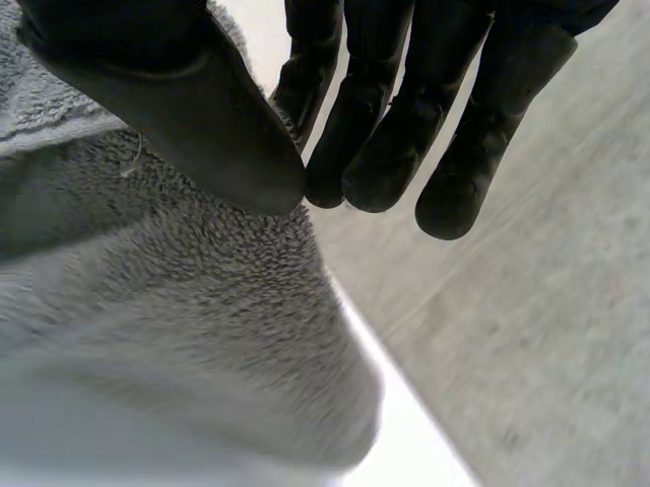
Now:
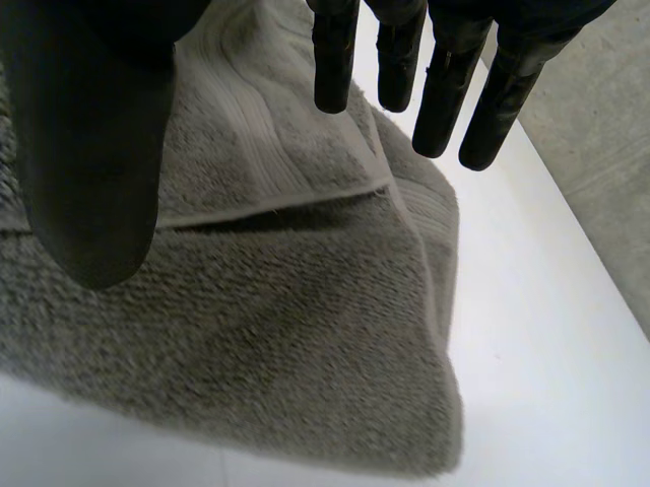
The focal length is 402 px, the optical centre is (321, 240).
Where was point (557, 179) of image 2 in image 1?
[371, 327]
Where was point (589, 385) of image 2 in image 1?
out of view
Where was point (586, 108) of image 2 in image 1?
[378, 264]
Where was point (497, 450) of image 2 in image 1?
out of view
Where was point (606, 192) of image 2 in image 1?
[409, 336]
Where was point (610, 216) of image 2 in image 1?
[418, 357]
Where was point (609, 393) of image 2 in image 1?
out of view
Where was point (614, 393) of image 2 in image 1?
out of view
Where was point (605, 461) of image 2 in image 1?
out of view
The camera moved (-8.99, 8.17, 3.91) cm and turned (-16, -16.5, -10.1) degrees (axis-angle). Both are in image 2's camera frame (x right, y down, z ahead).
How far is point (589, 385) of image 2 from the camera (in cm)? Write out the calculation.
Match in image 1: out of view, so can't triangulate
Depth ≈ 33.8 cm
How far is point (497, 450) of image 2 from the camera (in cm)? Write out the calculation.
Match in image 1: out of view, so can't triangulate
Depth ≈ 23.3 cm
